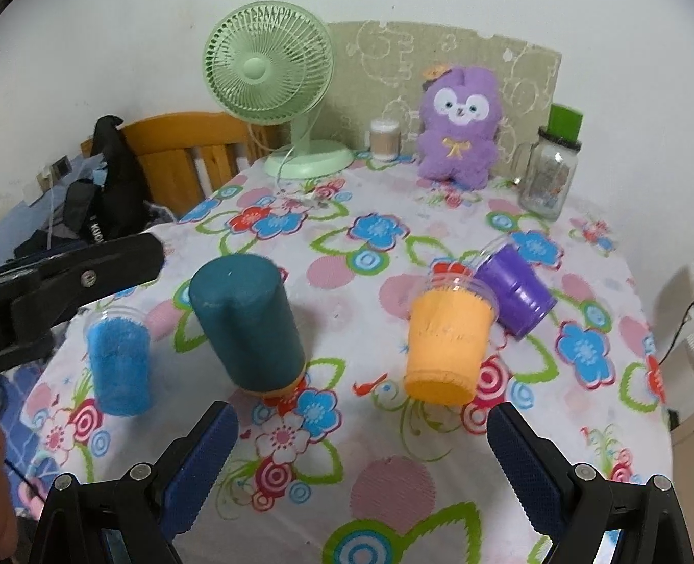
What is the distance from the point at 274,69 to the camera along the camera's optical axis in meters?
0.368

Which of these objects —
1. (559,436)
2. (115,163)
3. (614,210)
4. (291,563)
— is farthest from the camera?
(115,163)

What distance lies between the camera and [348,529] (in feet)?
0.524

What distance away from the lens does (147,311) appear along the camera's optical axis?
317 millimetres

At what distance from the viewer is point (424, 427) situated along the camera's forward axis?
21.2 centimetres

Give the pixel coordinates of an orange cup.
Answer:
[449,343]

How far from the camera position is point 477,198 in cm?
46.7

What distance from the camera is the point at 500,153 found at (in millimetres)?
516

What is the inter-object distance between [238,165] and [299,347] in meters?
0.685

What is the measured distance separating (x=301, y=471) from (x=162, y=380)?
0.527 feet

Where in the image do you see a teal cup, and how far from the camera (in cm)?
(248, 323), 17.9 cm

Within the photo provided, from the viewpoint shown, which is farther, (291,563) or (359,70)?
(359,70)

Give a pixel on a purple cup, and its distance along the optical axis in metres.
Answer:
(515,290), 0.244 metres

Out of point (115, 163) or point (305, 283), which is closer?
point (305, 283)

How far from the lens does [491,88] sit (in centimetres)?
42.0

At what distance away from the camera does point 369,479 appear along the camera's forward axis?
186 millimetres

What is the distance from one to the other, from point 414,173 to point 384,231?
0.675 ft

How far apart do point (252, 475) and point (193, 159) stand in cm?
86.2

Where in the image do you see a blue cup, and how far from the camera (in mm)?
(120,366), 204 mm

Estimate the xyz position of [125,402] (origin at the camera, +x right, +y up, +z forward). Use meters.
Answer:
(-0.190, -0.095, 0.203)

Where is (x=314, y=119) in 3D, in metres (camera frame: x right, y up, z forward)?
(-0.062, 0.302, 0.526)
